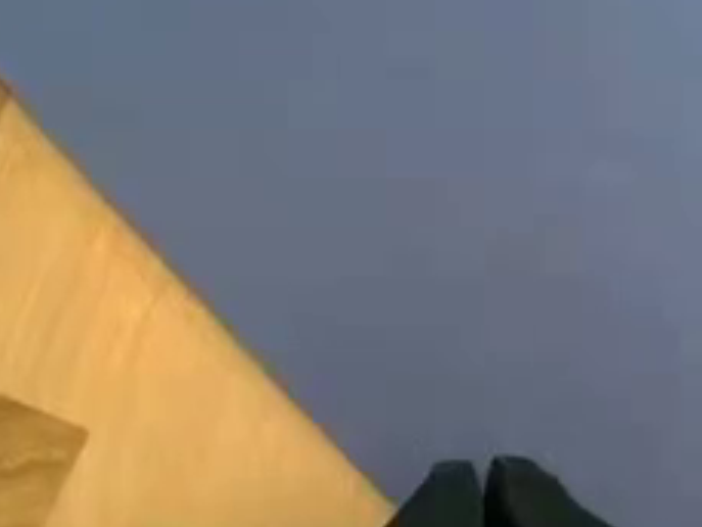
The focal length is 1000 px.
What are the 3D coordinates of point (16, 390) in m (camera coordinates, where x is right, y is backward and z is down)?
(-0.034, -0.102, 0.013)

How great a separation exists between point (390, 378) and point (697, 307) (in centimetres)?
3.4

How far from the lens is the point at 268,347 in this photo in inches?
4.08

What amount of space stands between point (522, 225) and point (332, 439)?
0.102 feet

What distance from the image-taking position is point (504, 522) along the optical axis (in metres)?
0.088

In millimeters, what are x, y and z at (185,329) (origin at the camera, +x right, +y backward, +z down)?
(-17, -104, 7)

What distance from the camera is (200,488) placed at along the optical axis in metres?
0.099

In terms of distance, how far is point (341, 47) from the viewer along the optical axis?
11.5cm

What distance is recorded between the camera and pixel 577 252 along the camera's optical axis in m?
0.107

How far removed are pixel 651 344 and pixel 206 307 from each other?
0.047 metres

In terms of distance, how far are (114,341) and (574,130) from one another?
5.5cm

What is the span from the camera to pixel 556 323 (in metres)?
0.104

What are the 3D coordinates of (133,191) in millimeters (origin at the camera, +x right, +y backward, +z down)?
(-23, -109, -8)

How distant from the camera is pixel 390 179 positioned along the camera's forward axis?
10.9 cm

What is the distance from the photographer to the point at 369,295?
10.5 centimetres

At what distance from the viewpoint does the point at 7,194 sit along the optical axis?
10.9 centimetres

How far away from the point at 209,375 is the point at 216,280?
0.034 feet

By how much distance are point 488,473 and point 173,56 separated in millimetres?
58
